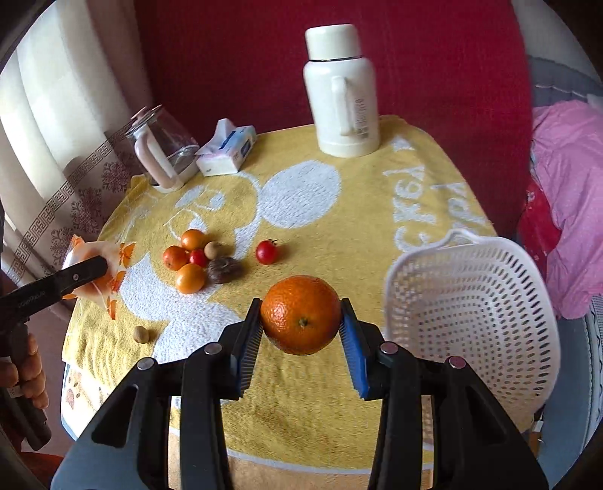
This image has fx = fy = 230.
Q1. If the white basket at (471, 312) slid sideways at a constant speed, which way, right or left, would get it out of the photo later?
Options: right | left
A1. left

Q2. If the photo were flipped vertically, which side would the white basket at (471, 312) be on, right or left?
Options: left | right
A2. right

